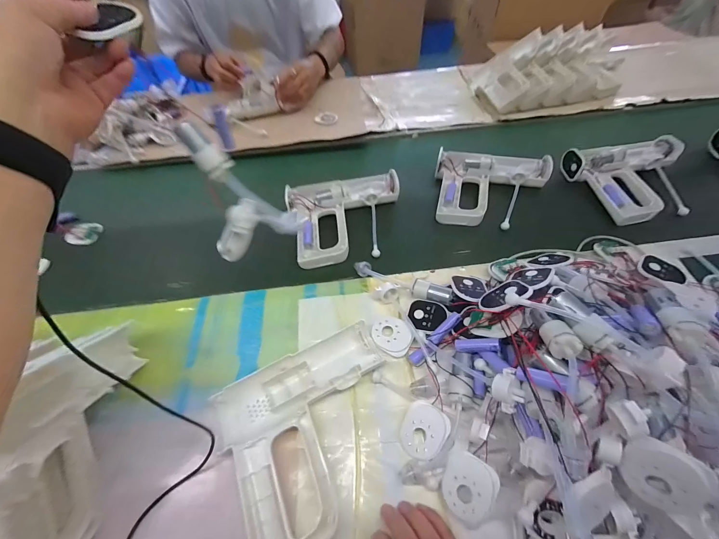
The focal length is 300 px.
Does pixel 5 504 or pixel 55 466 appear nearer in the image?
pixel 5 504

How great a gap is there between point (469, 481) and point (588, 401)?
135mm

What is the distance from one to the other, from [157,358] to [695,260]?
0.800m

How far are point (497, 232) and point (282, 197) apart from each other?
39.5cm

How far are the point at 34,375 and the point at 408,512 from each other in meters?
0.374

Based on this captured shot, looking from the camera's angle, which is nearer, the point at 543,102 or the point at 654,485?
the point at 654,485

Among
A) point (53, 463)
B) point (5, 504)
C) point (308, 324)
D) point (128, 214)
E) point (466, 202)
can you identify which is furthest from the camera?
point (128, 214)

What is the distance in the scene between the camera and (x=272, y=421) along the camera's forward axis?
0.354 m

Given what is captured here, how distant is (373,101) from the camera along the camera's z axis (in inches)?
33.00

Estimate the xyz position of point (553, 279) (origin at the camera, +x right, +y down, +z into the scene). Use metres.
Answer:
(0.237, 0.012, 0.370)

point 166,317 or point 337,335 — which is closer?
point 337,335

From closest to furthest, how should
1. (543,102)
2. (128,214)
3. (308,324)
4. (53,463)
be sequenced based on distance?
1. (53,463)
2. (308,324)
3. (128,214)
4. (543,102)

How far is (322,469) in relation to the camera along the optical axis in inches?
12.22

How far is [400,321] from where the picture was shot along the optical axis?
16.33 inches

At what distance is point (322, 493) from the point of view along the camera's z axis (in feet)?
0.982

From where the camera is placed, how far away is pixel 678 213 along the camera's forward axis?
0.541 metres

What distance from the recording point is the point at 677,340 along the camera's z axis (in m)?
0.264

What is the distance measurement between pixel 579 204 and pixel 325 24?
2.924ft

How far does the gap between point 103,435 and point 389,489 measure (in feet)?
1.032

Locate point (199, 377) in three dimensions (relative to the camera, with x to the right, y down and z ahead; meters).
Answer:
(-0.211, 0.142, 0.396)

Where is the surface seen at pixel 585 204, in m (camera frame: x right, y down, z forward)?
(0.430, -0.124, 0.574)

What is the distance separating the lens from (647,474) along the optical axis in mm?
242

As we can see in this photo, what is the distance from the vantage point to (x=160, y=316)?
453 mm
